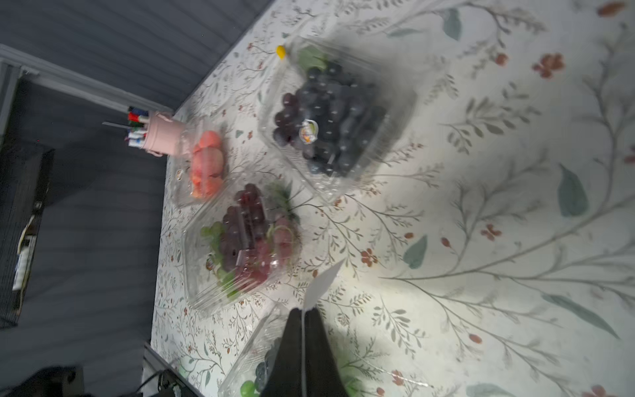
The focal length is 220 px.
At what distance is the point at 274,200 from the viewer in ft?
1.048

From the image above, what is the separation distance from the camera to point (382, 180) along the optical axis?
24.3 centimetres

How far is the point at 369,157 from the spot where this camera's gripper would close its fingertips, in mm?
150

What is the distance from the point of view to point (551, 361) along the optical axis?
0.488 feet

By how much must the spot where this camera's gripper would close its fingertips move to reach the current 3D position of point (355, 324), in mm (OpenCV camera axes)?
(52, 82, 149)

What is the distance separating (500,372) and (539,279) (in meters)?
0.070

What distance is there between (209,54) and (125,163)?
0.455 metres

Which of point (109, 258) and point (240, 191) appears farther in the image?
point (109, 258)

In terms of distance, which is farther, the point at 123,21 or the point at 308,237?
the point at 123,21

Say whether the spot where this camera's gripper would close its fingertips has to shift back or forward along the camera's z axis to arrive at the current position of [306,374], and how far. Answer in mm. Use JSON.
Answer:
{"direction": "back", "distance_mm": 33}

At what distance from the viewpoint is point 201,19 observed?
51.5 cm

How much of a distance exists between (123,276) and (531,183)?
0.944 m

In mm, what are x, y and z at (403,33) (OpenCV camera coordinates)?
(106, -166, 246)

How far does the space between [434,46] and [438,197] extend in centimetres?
14.2

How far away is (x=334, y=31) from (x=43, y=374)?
456 millimetres

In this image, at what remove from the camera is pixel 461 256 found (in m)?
0.188

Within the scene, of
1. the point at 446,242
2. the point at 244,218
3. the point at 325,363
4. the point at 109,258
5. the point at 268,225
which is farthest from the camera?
the point at 109,258

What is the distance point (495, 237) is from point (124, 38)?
82.0 cm

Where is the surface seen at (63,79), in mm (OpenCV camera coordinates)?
(-712, -314, 646)

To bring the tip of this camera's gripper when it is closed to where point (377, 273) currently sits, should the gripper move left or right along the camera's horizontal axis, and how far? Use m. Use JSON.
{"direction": "right", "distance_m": 0.073}

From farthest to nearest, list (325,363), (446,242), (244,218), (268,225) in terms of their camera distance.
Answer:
1. (244,218)
2. (268,225)
3. (446,242)
4. (325,363)

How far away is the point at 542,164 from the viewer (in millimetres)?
163

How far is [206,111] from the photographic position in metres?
0.597

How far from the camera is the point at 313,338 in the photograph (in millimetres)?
73

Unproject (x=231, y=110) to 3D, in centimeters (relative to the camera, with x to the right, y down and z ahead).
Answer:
(-17.1, -17.6, 49.8)

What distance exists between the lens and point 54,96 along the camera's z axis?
25.68 inches

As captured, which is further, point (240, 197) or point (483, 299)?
point (240, 197)
